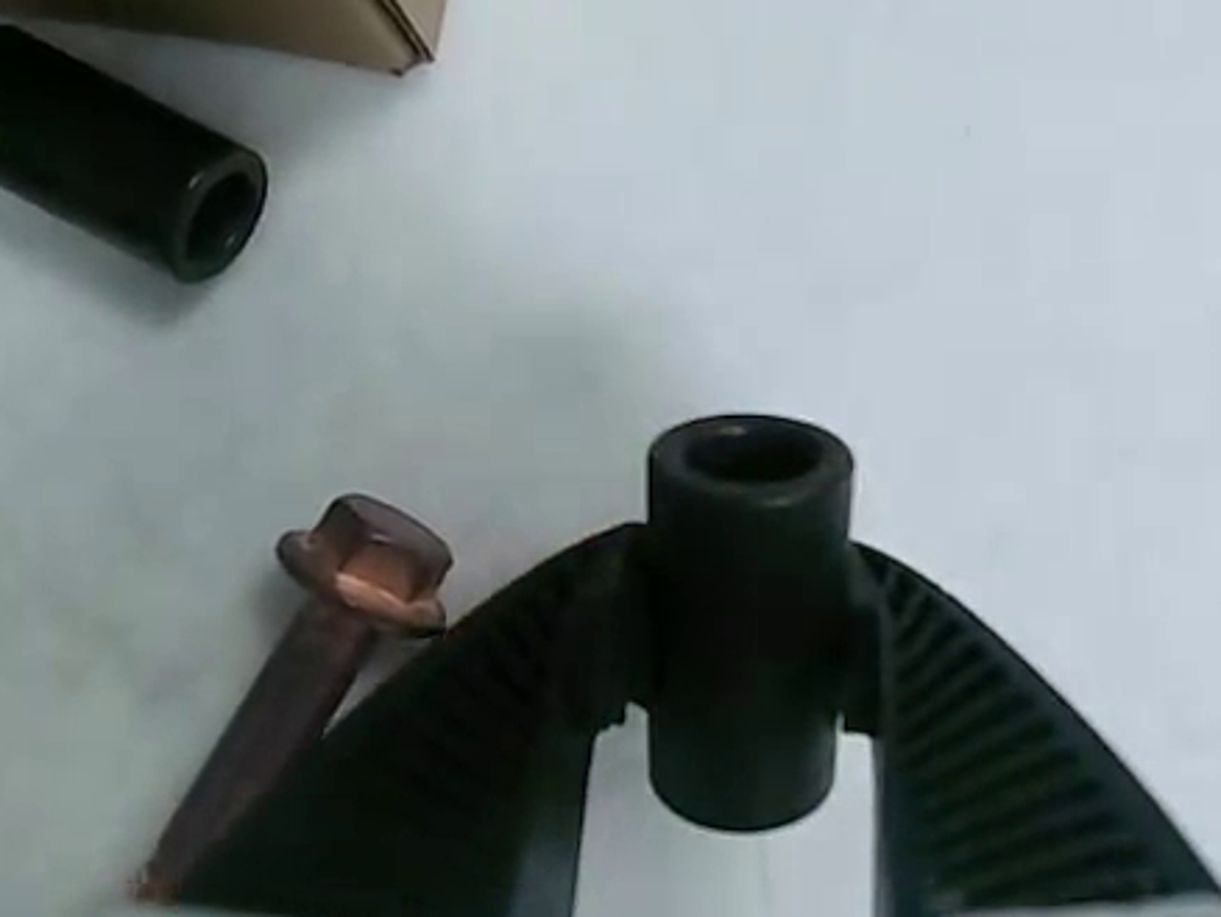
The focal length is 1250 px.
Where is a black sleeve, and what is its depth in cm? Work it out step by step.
Position in the image: (748, 659)
Opposite edges: (749, 832), (759, 417)
Size in pixels = √((759 - 749)² + (832 - 417)²) = 415 px
Real size ≈ 4.4 cm
Depth = focal length × real size / size in pixels = 1250 × 4.4 / 415 = 13.3 cm
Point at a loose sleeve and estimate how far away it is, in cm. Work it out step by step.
Position in the image: (96, 149)
Opposite edges: (60, 216), (128, 85)
Size in pixels = √((128 - 60)² + (216 - 85)²) = 148 px
Real size ≈ 1.8 cm
Depth = focal length × real size / size in pixels = 1250 × 1.8 / 148 = 15.2 cm
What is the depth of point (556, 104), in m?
0.17
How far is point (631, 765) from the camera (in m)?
0.16
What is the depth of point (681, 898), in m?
0.16
